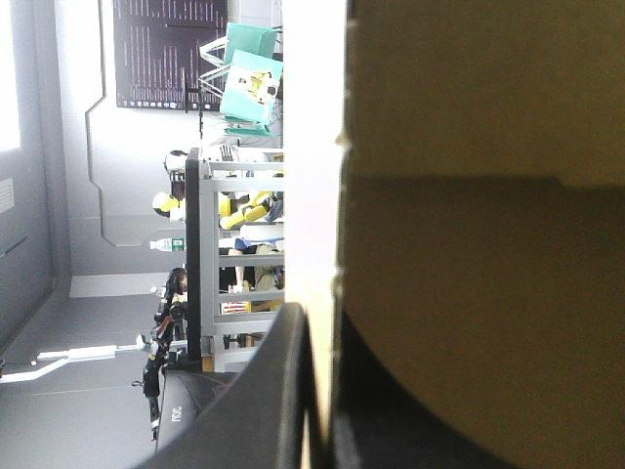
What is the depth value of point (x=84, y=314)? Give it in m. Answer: 4.43
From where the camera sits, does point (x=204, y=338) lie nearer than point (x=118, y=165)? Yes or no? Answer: yes
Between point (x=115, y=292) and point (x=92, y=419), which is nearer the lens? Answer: point (x=92, y=419)
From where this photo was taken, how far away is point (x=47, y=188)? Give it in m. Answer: 4.68
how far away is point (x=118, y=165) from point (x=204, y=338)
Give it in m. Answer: 3.54
